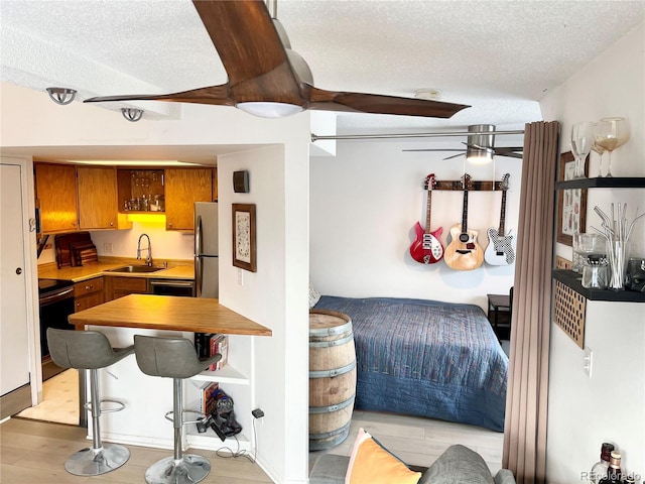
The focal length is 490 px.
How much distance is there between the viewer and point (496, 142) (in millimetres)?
5113

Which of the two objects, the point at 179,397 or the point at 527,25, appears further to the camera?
the point at 179,397

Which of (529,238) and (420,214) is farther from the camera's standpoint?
(420,214)

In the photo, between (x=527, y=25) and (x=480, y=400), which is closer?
(x=527, y=25)

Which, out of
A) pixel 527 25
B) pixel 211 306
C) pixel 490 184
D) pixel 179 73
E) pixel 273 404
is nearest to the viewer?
pixel 527 25

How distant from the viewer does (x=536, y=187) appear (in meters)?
2.25

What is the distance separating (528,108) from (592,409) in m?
2.05

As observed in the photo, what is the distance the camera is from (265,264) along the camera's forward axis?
306cm

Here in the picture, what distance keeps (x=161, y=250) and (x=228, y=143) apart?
123 inches

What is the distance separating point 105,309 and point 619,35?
3.41 m

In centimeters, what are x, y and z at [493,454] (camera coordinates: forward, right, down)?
(340, 118, 147)

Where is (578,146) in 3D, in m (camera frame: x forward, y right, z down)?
(1.58, 0.83, -0.31)

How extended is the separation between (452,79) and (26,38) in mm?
1714

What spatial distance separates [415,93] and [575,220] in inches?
40.6

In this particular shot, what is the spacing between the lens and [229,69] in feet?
3.34

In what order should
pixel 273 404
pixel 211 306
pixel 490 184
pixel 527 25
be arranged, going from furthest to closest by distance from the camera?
1. pixel 490 184
2. pixel 211 306
3. pixel 273 404
4. pixel 527 25

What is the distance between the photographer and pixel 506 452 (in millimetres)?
2387

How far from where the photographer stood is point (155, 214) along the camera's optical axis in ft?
18.0

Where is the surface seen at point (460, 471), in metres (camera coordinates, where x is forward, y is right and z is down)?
(1.72, 0.48, 0.81)

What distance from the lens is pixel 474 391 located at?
3734 millimetres

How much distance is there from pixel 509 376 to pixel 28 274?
3.67 metres

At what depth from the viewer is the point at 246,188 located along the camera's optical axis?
3.22 m

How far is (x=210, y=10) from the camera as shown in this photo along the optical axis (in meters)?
0.79
